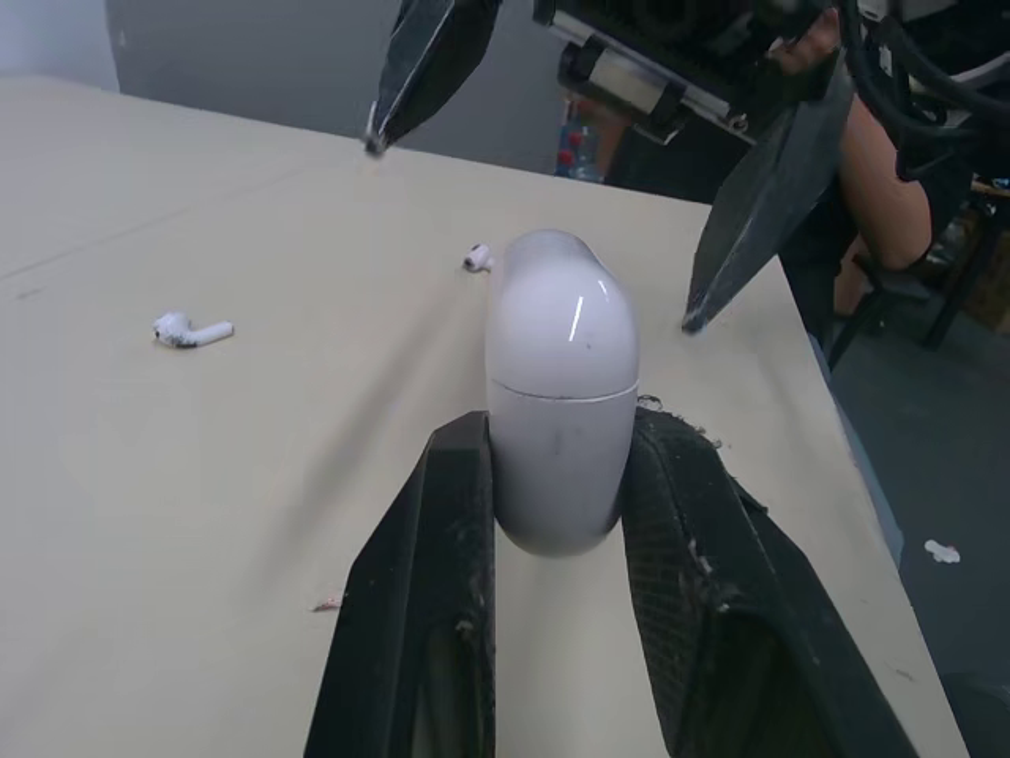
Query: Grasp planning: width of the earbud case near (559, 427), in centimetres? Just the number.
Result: 1.9
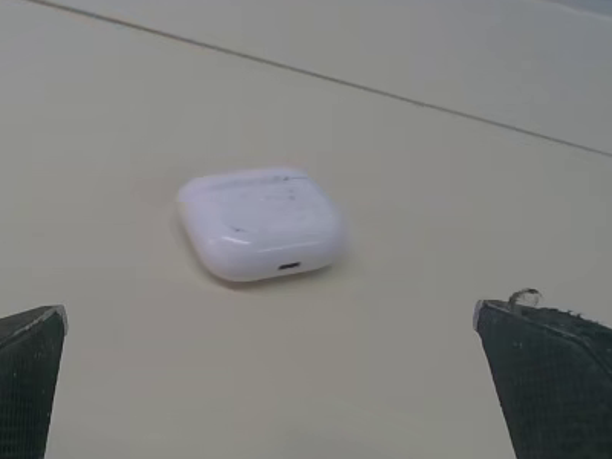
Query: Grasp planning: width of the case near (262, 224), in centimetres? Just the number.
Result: 4.9
